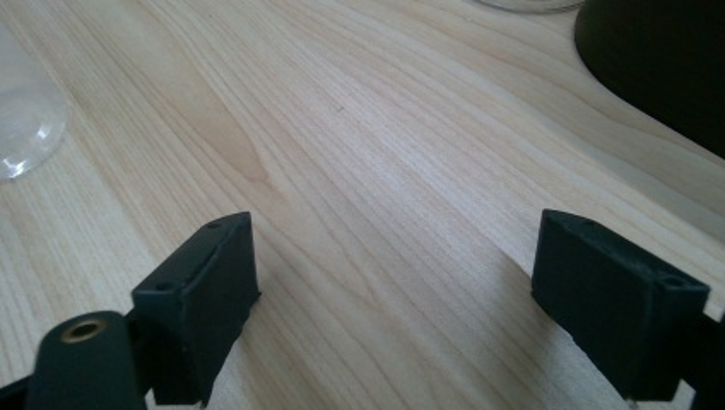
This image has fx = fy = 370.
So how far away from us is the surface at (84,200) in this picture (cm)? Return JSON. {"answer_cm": 11.6}
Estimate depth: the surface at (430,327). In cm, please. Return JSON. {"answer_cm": 9.6}
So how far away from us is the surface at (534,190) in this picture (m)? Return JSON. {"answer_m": 0.116}
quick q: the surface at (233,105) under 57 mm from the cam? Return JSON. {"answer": false}
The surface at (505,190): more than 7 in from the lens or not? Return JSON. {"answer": false}
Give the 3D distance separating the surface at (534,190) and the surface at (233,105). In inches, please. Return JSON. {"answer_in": 4.2}
